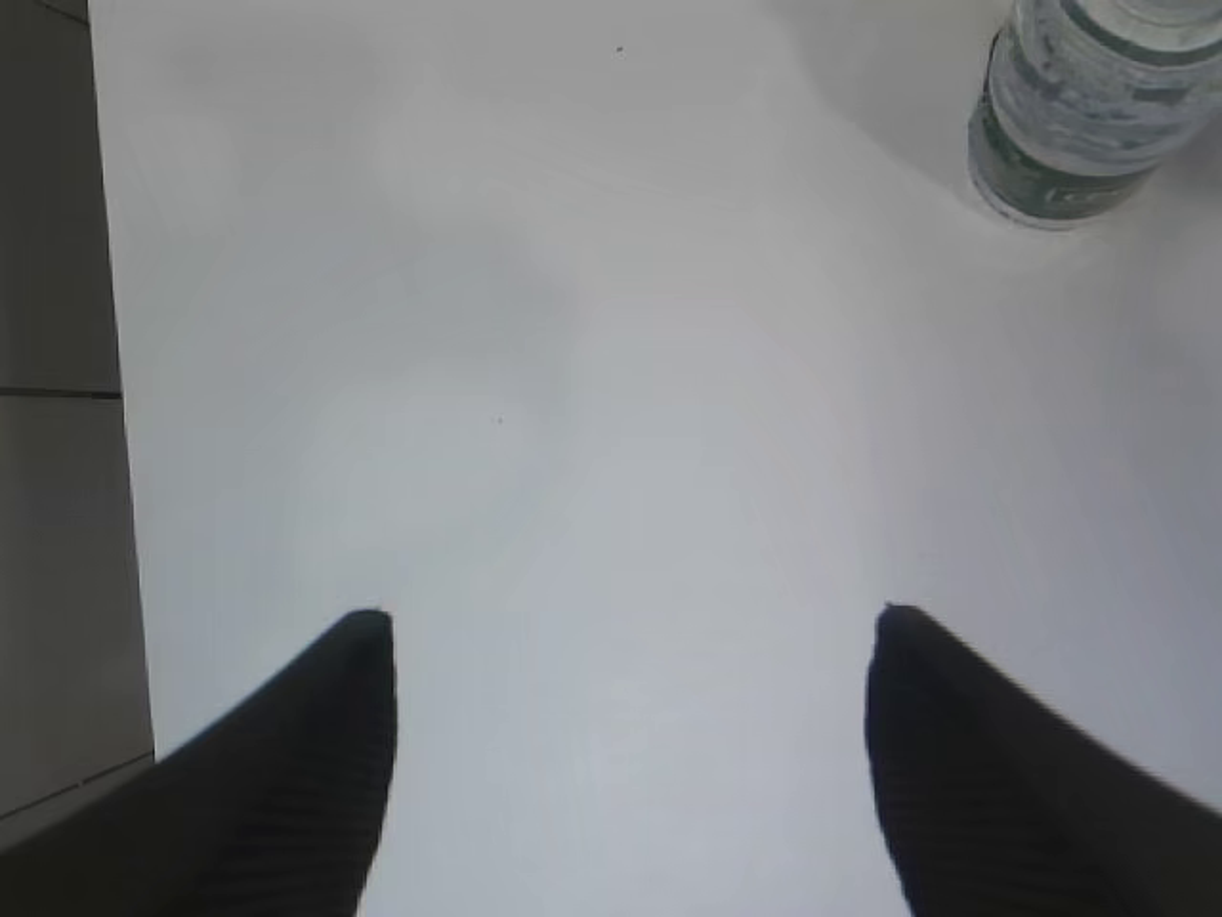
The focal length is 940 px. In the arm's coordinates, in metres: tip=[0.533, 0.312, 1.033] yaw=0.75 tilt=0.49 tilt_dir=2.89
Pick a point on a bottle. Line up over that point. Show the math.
Bottle: at (1100, 86)
Where the gripper would land: (801, 538)
Gap right in the image ≈ 0.080 m
Gap up in the image ≈ 0.117 m
Image right, in the arm's axes = (cos(yaw), sin(yaw)) = (cos(0.75), sin(0.75)) = (0.732, 0.682)
Image up, in the arm's axes = (-sin(yaw), cos(yaw)) = (-0.682, 0.732)
Move = gap right × image right + gap up × image up = 0.080 × (0.732, 0.682) + 0.117 × (-0.682, 0.732) = (-0.021, 0.140) m
Goal = tip + move = (0.533, 0.312) + (-0.021, 0.140) = (0.512, 0.452) m
Distance to move = √((-0.021)² + 0.140²) = 0.142 m
Lined up before the move (within 0.02 m)? 0.142 ≥ 0.02, so no
